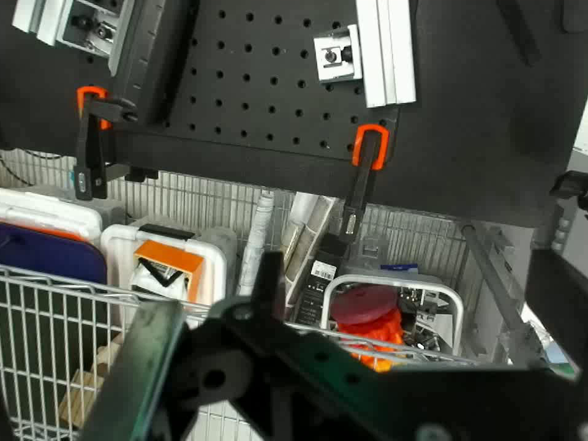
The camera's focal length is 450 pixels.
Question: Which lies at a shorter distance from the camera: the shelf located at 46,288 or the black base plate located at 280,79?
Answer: The black base plate is nearer.

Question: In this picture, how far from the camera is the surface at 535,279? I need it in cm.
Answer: Maybe 15.1cm.

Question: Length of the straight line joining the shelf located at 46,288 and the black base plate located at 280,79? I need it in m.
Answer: Somewhere around 0.409m.

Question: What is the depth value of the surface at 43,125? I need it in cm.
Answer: I'd say 48.2cm.

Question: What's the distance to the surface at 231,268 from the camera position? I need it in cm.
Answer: I'd estimate 108.9cm.

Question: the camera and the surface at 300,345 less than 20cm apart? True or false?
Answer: True.

